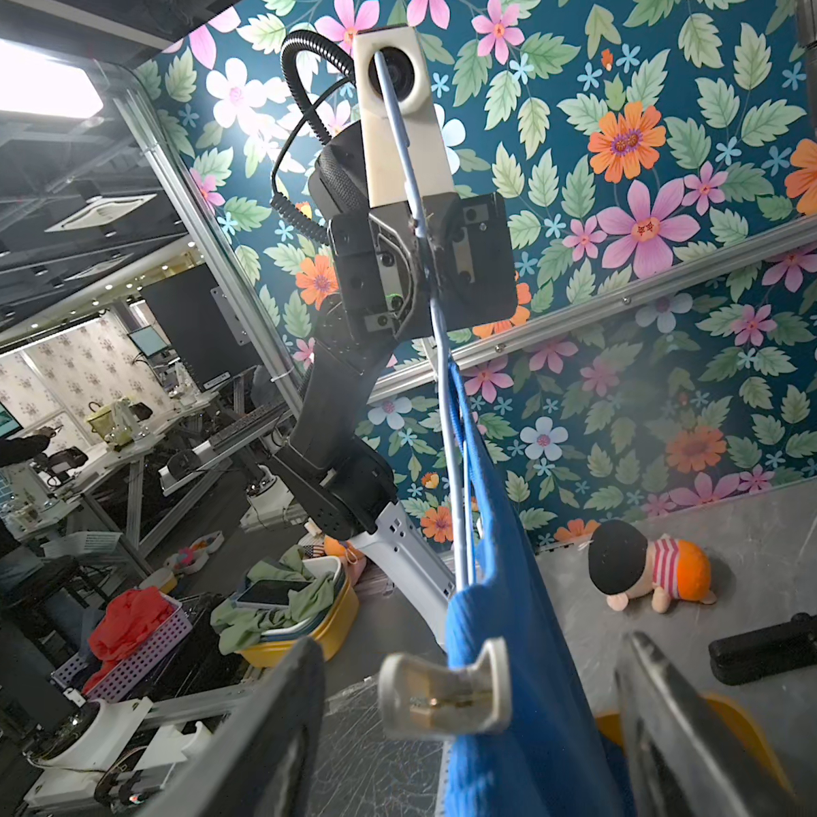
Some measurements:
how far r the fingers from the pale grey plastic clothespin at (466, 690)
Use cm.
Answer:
Around 1.3 centimetres, I'd say.
